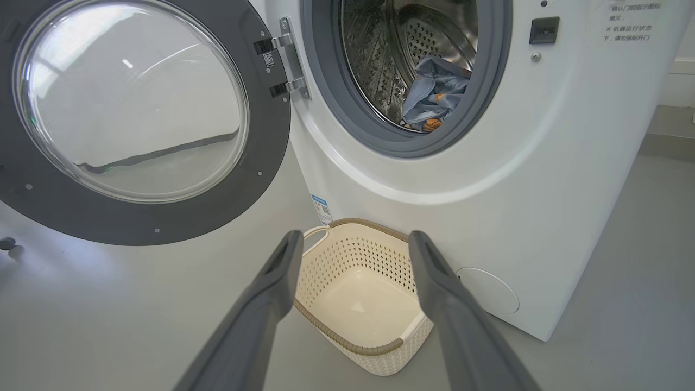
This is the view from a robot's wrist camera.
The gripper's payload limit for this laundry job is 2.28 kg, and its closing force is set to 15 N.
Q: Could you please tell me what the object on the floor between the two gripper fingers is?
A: It is a cream-coloured laundry basket with a brown rim.
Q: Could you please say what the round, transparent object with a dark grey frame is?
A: It is the open door of a washing machine.
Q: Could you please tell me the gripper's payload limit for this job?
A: The gripper's payload limit is 2.28 kg.
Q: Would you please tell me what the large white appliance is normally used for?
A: Washing clothes.
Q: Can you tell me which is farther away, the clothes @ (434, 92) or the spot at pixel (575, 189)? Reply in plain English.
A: I think the clothes @ (434, 92).
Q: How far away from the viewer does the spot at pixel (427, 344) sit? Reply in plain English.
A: About 44.3cm from the camera.
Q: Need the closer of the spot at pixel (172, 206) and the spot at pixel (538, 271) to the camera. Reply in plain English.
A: Looks like the spot at pixel (538, 271).
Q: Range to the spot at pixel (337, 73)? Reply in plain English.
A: 47.0cm or so.
